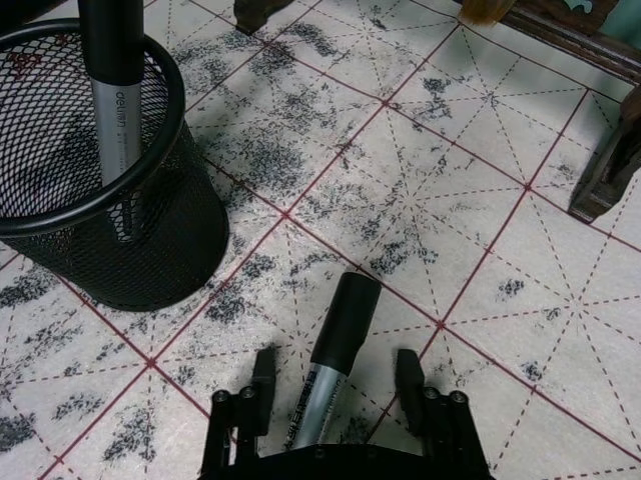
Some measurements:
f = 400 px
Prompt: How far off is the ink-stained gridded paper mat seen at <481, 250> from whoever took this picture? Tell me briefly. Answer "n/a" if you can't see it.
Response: 20.7 centimetres.

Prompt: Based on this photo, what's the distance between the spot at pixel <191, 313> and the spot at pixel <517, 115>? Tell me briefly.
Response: Around 22.4 centimetres, point to point.

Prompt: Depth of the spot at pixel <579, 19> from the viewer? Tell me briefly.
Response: 18.9 centimetres or so.

